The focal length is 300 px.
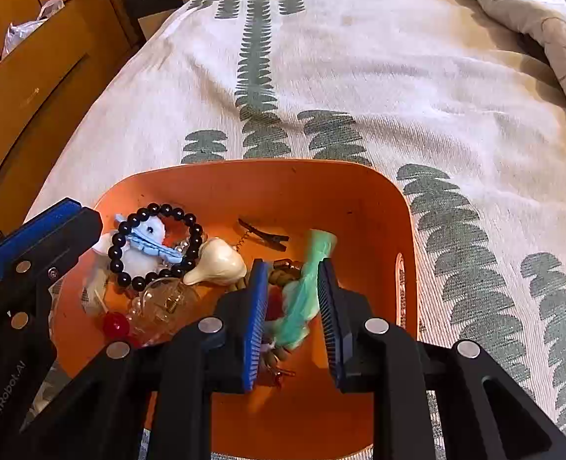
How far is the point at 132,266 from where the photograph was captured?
19.3 centimetres

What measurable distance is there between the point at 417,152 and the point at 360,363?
0.669 feet

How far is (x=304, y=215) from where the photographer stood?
7.90 inches

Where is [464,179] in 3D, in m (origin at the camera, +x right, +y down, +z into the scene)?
(0.144, -0.037, 0.210)

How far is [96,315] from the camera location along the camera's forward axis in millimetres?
182

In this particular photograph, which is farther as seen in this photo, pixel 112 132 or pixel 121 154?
pixel 112 132

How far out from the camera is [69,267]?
0.341 feet

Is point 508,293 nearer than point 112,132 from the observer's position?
Yes

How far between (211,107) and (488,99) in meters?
0.31

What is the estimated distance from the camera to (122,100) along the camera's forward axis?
1.170 ft

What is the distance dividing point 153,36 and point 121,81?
24.8 centimetres

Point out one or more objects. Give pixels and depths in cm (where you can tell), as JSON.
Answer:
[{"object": "brown hair clip", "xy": [264, 238], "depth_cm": 21.5}, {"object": "leaf-patterned cover", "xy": [370, 47], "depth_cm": 32.4}, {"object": "black bead bracelet", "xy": [194, 228]}, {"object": "orange tray", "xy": [345, 195], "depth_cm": 17.5}]

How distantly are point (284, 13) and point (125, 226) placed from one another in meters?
0.46

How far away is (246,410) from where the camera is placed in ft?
0.53

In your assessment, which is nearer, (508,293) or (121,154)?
(508,293)

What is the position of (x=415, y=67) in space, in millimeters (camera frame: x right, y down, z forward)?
(149, -178, 284)

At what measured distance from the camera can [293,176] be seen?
6.87 inches

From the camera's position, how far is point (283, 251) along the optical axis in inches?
8.34
